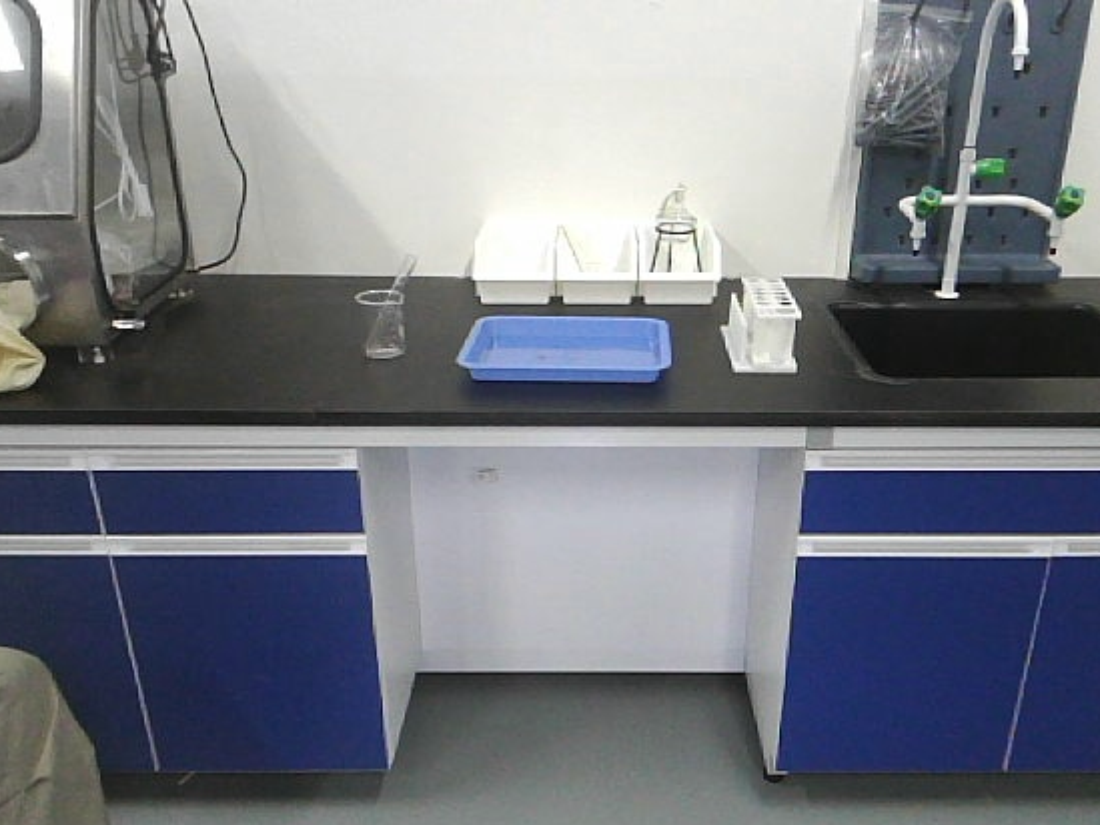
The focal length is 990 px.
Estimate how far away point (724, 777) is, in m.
1.82
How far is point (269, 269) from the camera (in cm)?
209.5
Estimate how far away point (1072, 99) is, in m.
1.90
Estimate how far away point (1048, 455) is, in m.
1.47
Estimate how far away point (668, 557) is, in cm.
191.9
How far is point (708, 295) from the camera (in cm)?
187.0
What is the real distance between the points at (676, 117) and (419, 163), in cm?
51.8
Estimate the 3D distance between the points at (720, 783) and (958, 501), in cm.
68.2
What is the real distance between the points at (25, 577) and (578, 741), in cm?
99.3
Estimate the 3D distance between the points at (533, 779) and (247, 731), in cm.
51.4
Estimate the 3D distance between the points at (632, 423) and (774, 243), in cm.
79.2
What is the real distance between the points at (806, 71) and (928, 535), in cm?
96.6
